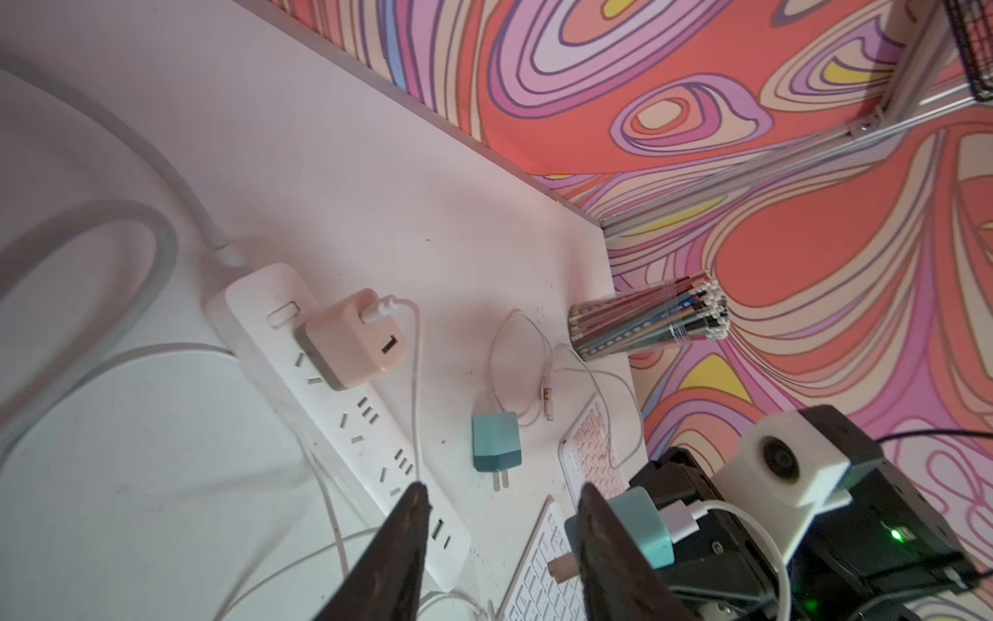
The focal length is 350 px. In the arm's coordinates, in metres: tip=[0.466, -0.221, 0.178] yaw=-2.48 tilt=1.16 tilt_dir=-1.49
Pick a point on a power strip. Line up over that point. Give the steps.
Power strip: at (343, 421)
Going straight down, the gripper lands at: (264, 484)
Error right in the picture ≈ 0.023 m
Error up in the picture ≈ 0.030 m
Picture right, in the arm's axes = (cos(yaw), sin(yaw)) = (cos(-2.48), sin(-2.48)) = (-0.789, -0.614)
Picture up, in the arm's axes = (-sin(yaw), cos(yaw)) = (0.614, -0.789)
Move = error right * picture right + error up * picture up = 0.023 * (-0.789, -0.614) + 0.030 * (0.614, -0.789) = (0.000, -0.038) m
New position = tip + move = (0.466, -0.221) + (0.000, -0.038) = (0.466, -0.259) m
Distance to move = sqrt(0.000^2 + (-0.038)^2) = 0.038 m
Lined up before moving (within 0.02 m)? 0.038 >= 0.02, so no
